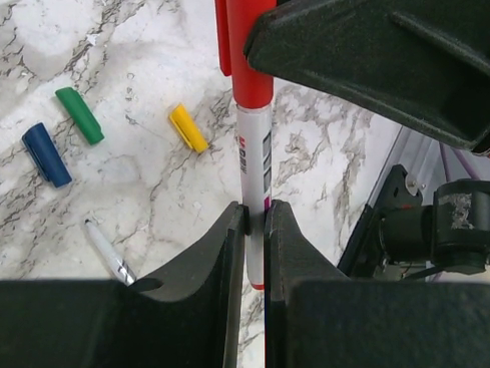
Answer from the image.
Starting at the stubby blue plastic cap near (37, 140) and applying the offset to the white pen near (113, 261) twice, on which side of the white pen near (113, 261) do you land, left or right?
right
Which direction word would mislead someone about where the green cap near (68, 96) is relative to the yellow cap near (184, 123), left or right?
right
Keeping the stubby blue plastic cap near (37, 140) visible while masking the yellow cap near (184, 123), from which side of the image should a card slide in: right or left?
right
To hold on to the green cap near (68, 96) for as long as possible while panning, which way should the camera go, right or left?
left
